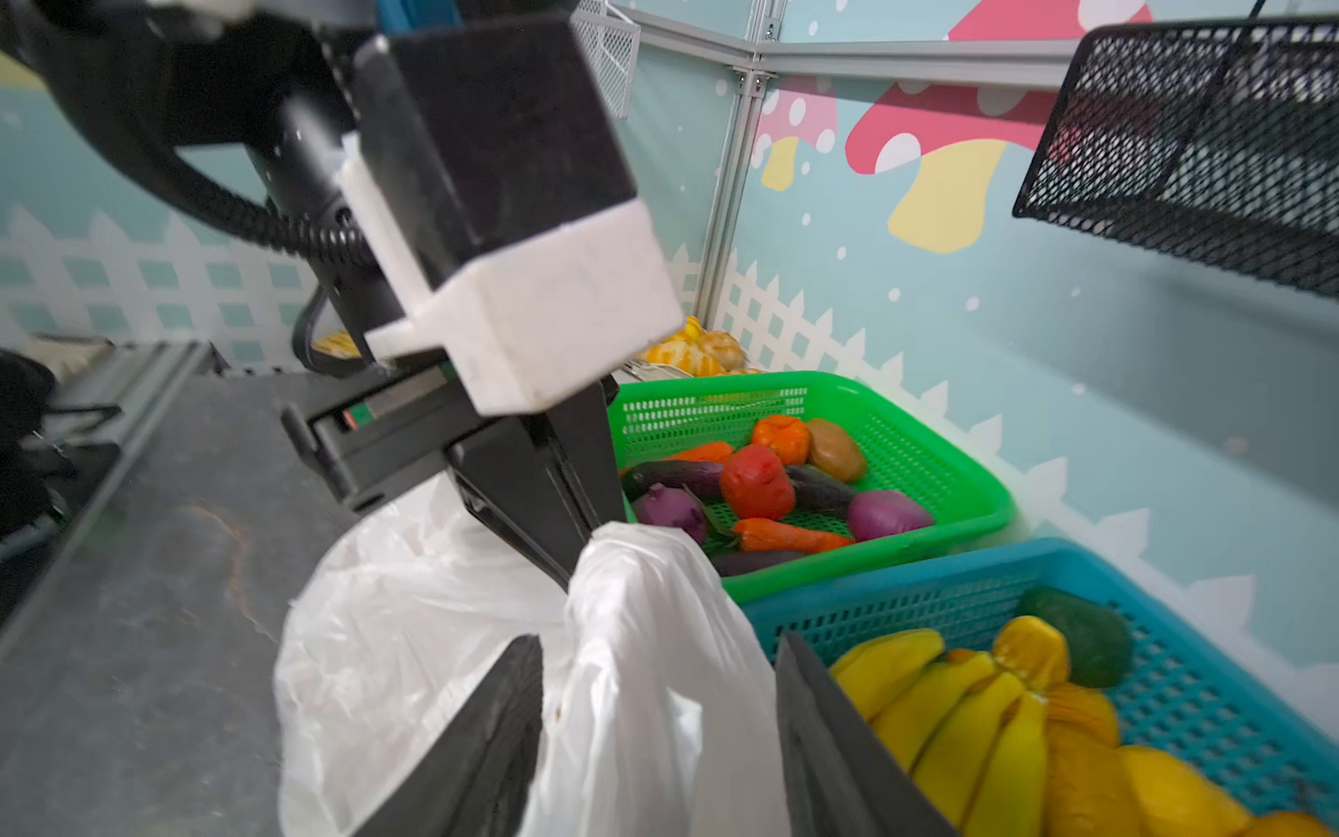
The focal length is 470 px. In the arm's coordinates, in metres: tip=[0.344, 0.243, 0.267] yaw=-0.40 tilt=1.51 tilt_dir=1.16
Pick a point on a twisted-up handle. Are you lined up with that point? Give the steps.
Twisted-up handle: at (637, 595)
Going straight down, the gripper lands: below the image
Error right in the image ≈ -0.003 m
Error up in the image ≈ 0.019 m
Image right, in the arm's axes = (cos(yaw), sin(yaw)) = (cos(-0.40), sin(-0.40)) = (0.921, -0.389)
Image up, in the arm's axes = (-sin(yaw), cos(yaw)) = (0.389, 0.921)
Move = error right * image right + error up * image up = -0.003 * (0.921, -0.389) + 0.019 * (0.389, 0.921) = (0.005, 0.019) m
Target = tip + move = (0.344, 0.243) + (0.005, 0.019) = (0.349, 0.262) m
Length of the move = sqrt(0.005^2 + 0.019^2) = 0.01965 m
Lined up (within 0.02 m)? 0.01965 < 0.02, so yes
